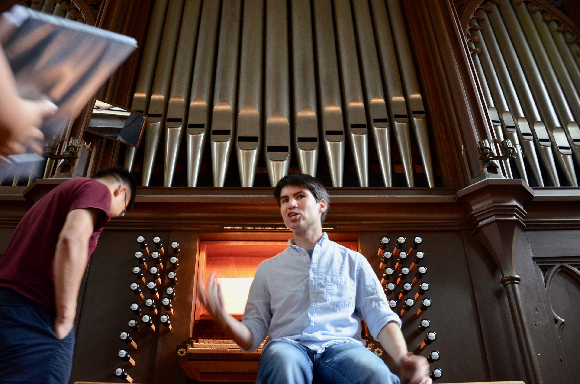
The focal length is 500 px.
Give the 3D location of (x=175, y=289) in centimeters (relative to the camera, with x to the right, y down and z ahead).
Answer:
(-78, 66, 341)

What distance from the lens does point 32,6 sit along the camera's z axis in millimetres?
5391

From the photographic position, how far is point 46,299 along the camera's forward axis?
78.0 inches

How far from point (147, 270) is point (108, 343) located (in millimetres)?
539

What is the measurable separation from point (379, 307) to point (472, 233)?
1.76m

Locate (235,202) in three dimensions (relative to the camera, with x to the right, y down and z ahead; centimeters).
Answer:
(-39, 8, 364)

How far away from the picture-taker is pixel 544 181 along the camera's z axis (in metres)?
4.21

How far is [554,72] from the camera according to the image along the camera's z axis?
4.95 m

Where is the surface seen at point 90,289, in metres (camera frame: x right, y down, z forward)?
(-1.35, 0.66, 3.40)

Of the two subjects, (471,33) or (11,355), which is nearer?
(11,355)

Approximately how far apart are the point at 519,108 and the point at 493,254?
175 centimetres

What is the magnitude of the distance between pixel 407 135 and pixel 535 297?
1.60 metres

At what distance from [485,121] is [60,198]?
3.19m

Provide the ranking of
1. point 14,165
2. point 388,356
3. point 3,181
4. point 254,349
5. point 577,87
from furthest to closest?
point 577,87 → point 3,181 → point 388,356 → point 254,349 → point 14,165

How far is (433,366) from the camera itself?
319 cm

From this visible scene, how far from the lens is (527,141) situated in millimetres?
4273

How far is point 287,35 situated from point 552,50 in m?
2.71

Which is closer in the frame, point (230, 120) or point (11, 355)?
point (11, 355)

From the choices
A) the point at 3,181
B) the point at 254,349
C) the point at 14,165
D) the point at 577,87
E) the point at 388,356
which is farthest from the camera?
the point at 577,87

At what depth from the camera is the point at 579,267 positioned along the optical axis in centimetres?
353

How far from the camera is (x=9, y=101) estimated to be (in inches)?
48.8

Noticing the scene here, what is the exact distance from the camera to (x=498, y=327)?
3.28 metres

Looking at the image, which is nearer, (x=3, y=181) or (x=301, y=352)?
(x=301, y=352)
